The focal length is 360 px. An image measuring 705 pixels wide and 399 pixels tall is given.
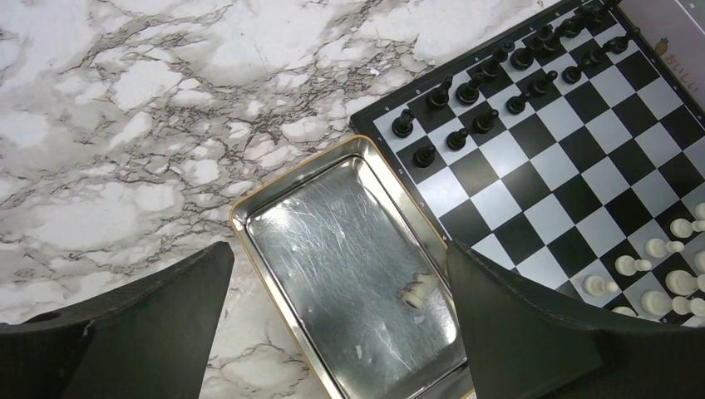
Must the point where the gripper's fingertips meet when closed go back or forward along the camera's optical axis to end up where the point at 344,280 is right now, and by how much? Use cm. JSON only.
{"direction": "forward", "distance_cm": 13.6}

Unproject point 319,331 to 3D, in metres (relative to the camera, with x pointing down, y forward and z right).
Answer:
(0.098, 0.276, -0.028)

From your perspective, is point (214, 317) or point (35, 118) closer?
point (214, 317)

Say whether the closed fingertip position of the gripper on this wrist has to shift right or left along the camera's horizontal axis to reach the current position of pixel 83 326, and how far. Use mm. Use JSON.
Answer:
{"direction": "left", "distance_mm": 44}

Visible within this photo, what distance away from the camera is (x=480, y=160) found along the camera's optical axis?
297 mm

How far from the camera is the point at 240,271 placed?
11.20 inches

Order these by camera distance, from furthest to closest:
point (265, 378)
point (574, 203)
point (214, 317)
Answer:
point (574, 203) → point (265, 378) → point (214, 317)

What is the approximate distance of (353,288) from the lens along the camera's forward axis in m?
0.284

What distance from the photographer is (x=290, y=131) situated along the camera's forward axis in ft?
1.016

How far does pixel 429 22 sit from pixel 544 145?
0.510ft

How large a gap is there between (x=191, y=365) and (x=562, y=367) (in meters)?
0.102

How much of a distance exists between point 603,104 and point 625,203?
0.089 metres

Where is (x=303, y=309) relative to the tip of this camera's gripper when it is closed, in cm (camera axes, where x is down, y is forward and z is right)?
(6.3, 12.9, -3.3)

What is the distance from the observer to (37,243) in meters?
0.279

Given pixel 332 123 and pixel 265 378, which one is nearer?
pixel 265 378

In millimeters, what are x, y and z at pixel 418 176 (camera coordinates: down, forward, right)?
(-22, 292, 51)

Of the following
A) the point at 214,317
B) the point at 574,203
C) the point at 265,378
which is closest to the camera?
the point at 214,317

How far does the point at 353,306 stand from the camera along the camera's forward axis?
282 mm

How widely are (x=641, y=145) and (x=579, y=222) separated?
0.312 ft

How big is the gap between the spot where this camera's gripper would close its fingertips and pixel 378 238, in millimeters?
147

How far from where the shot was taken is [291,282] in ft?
0.925

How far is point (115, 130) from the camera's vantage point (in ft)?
0.985

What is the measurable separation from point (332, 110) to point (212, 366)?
0.227m

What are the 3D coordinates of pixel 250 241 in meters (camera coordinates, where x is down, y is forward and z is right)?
(0.030, 0.284, -0.083)

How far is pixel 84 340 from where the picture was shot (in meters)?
0.067

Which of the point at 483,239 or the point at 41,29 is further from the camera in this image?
the point at 41,29

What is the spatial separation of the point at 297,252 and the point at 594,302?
9.35 inches
